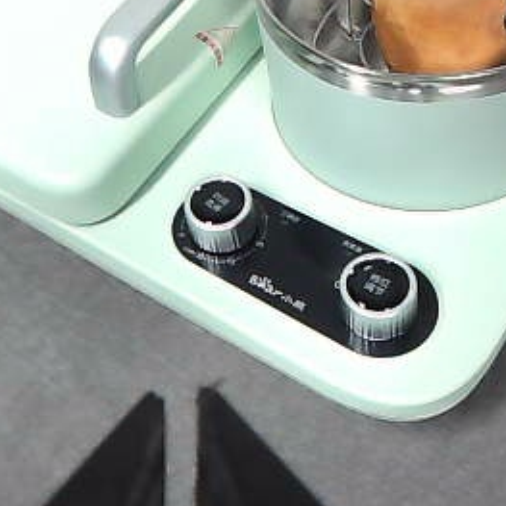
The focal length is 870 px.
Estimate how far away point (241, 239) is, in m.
0.408
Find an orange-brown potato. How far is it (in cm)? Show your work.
Pixel: (437, 14)
Edge pixels: (374, 15), (503, 15)
Size in the image = 503 - 374 = 129 px
Actual size ≈ 5.6 cm
Distance = focal length * actual size / size in the image = 870 * 5.6 / 129 = 37.8 cm
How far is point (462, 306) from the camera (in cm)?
38.0
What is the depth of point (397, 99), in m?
0.353
